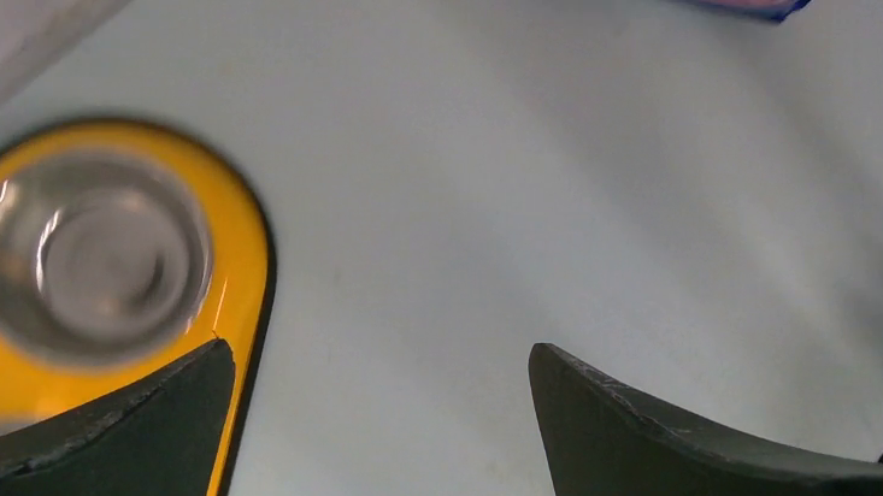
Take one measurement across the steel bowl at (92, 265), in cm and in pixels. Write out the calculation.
True size ≈ 13.7 cm
Edges: (90, 151), (90, 365)
Size in pixels = 365 − 151 = 214 px
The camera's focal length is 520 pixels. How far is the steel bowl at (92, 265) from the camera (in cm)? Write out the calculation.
Depth = focal length × true size / size in pixels = 520 × 13.7 / 214 = 33.3 cm
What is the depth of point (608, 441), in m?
0.097
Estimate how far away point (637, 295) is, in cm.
42.5
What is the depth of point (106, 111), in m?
0.362
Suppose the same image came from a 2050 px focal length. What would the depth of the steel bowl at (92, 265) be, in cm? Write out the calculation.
Depth = focal length × true size / size in pixels = 2050 × 13.7 / 214 = 131.2 cm
